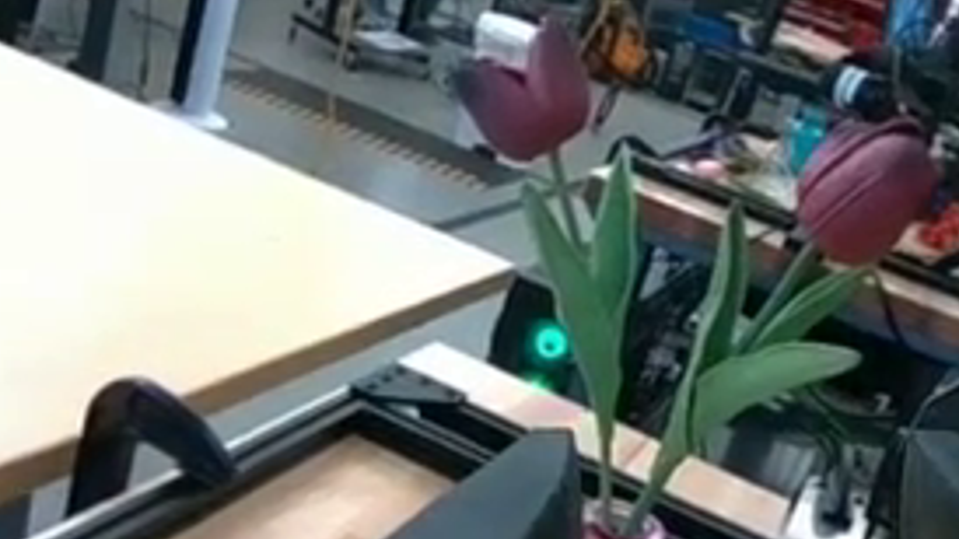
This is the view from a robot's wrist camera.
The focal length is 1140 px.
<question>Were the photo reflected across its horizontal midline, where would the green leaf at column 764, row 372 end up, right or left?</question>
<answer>Right</answer>
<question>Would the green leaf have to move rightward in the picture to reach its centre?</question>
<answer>No</answer>
